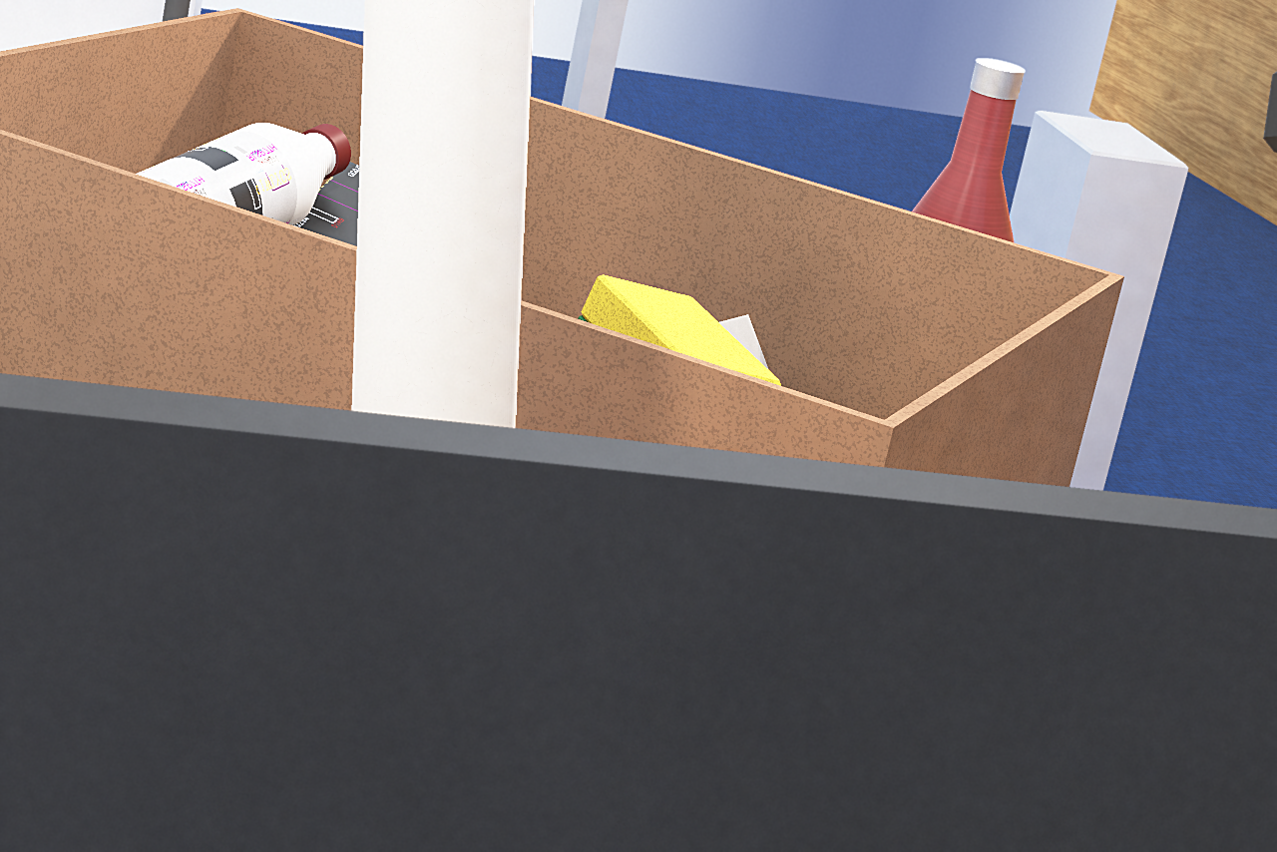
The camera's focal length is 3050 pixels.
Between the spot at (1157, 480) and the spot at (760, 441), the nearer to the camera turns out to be the spot at (760, 441).
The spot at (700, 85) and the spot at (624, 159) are 459 cm apart.
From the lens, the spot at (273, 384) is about 153 cm away.
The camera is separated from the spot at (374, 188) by 117 cm.
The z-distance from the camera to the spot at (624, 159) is 186 cm.
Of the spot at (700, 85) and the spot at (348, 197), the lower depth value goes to the spot at (348, 197).
